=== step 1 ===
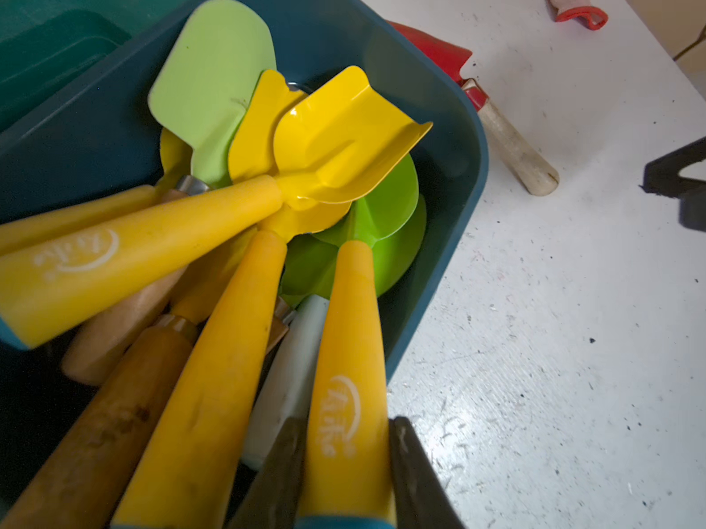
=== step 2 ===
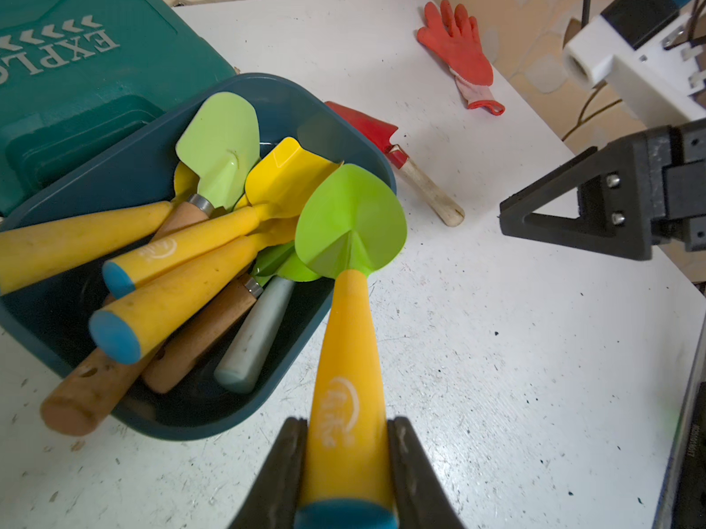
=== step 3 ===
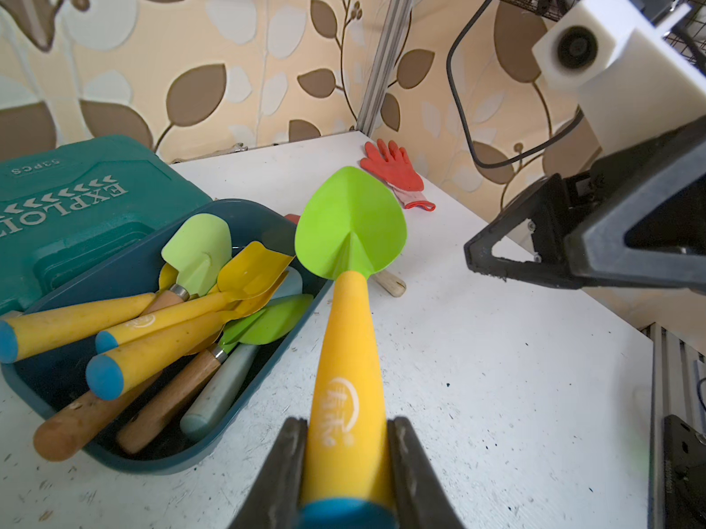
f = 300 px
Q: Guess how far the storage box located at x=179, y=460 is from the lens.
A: 17.6cm.
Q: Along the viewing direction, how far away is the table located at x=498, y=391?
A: 35.8cm.
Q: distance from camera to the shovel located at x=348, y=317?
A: 11.2cm.
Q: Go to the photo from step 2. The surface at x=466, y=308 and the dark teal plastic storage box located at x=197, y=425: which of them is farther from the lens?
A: The surface at x=466, y=308.
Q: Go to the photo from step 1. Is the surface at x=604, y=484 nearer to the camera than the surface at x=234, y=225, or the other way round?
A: The surface at x=234, y=225.
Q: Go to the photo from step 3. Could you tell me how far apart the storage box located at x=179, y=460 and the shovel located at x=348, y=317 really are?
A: 15.1cm.
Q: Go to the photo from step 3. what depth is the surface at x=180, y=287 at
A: 26.9cm.
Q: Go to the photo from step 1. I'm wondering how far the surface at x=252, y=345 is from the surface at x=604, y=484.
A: 27.2cm.
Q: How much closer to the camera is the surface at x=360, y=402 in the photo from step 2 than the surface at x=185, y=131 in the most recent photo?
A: 40.0cm.
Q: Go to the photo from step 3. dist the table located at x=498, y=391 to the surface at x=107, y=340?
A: 38.5cm.
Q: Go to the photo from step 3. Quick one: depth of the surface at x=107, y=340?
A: 19.5cm.
